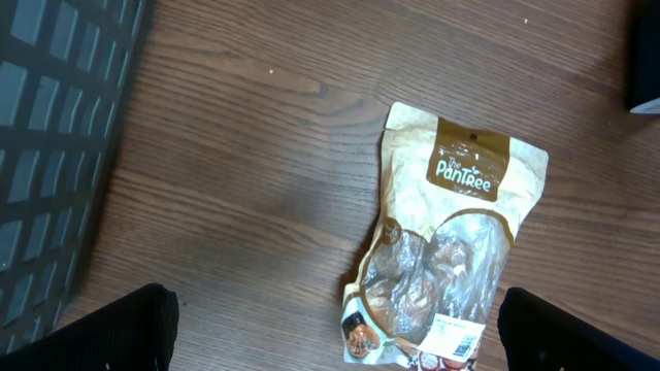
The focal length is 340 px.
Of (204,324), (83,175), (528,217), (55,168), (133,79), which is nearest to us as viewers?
(55,168)

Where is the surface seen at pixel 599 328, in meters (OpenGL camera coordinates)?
(0.271, -0.144, -0.334)

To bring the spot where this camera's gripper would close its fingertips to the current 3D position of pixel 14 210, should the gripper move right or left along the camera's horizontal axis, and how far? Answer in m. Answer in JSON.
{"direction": "left", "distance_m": 0.154}

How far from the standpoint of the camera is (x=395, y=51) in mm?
298

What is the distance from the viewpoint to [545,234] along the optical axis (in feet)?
1.06

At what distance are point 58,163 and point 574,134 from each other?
0.41 metres

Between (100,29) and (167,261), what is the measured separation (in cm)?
18.3

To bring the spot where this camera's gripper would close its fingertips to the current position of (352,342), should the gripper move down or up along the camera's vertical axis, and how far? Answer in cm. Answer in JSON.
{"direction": "down", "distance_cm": 9.8}

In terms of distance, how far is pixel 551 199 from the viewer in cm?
32.1

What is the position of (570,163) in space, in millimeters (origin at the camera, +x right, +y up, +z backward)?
(232, 22, -321)

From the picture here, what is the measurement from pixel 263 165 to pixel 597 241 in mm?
334

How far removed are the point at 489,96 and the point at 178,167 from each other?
0.937ft

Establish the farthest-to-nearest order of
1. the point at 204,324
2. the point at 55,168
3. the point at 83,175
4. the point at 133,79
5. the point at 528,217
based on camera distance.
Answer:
the point at 528,217 → the point at 204,324 → the point at 133,79 → the point at 83,175 → the point at 55,168

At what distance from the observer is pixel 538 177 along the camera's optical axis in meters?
0.30

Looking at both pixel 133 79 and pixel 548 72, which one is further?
pixel 548 72

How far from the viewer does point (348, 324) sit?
0.28 meters

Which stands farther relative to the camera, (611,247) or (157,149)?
(611,247)

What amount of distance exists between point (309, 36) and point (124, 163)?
0.628ft

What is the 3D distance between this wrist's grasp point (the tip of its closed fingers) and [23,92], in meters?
0.17

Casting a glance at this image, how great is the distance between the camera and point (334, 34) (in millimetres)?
293

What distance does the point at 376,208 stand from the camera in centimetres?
30.4

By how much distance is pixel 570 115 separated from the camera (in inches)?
12.54

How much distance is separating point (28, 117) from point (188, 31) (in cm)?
16.0

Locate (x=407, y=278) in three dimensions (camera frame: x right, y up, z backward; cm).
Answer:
(6.4, -7.7, -27.8)

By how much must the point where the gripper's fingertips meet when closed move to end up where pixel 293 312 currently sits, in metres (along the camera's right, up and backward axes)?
(-0.033, -0.081, -0.207)

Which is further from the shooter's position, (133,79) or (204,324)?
(204,324)

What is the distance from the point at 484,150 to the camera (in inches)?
11.48
